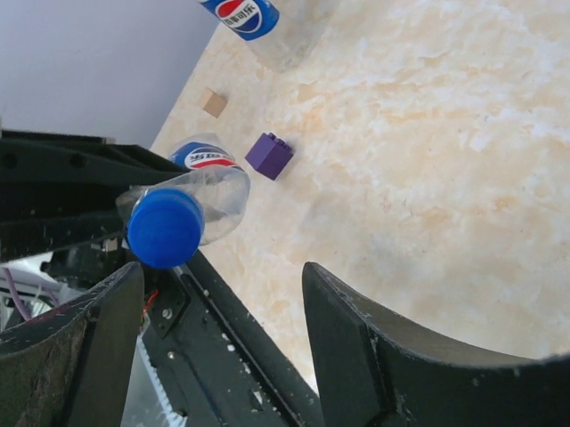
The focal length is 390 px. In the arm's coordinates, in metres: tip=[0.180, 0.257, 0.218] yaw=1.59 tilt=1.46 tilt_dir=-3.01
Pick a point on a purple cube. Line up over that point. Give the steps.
Purple cube: at (271, 153)
Going straight down, the gripper lands at: (433, 350)
Gap right in the image ≈ -0.105 m
Gap up in the image ≈ 0.225 m
Image right, in the arm's axes = (cos(yaw), sin(yaw)) = (cos(1.59), sin(1.59)) = (-0.019, 1.000)
Image up, in the arm's axes = (-sin(yaw), cos(yaw)) = (-1.000, -0.019)
Move = gap right × image right + gap up × image up = -0.105 × (-0.019, 1.000) + 0.225 × (-1.000, -0.019) = (-0.223, -0.109) m
Goal = tip + move = (0.180, 0.257) + (-0.223, -0.109) = (-0.043, 0.148) m
Length of the move = √((-0.223)² + (-0.109)²) = 0.248 m
Lined up to begin with (within 0.02 m)? 0.248 ≥ 0.02, so no
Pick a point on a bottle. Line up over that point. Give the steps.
Bottle: at (276, 37)
Going straight down, the gripper lands at: (433, 350)
Gap right in the image ≈ -0.061 m
Gap up in the image ≈ 0.360 m
Image right, in the arm's axes = (cos(yaw), sin(yaw)) = (cos(1.59), sin(1.59)) = (-0.019, 1.000)
Image up, in the arm's axes = (-sin(yaw), cos(yaw)) = (-1.000, -0.019)
Move = gap right × image right + gap up × image up = -0.061 × (-0.019, 1.000) + 0.360 × (-1.000, -0.019) = (-0.359, -0.068) m
Goal = tip + move = (0.180, 0.257) + (-0.359, -0.068) = (-0.179, 0.189) m
Length of the move = √((-0.359)² + (-0.068)²) = 0.365 m
Lined up to begin with (within 0.02 m)? 0.365 ≥ 0.02, so no
